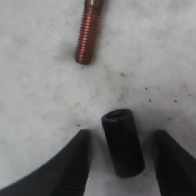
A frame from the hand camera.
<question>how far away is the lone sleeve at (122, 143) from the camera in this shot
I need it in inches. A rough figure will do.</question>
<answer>It's about 4 in away.</answer>
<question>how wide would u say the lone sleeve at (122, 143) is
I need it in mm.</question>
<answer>Around 17 mm, I'd say.</answer>
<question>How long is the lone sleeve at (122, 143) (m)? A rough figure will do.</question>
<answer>My estimate is 0.04 m.</answer>
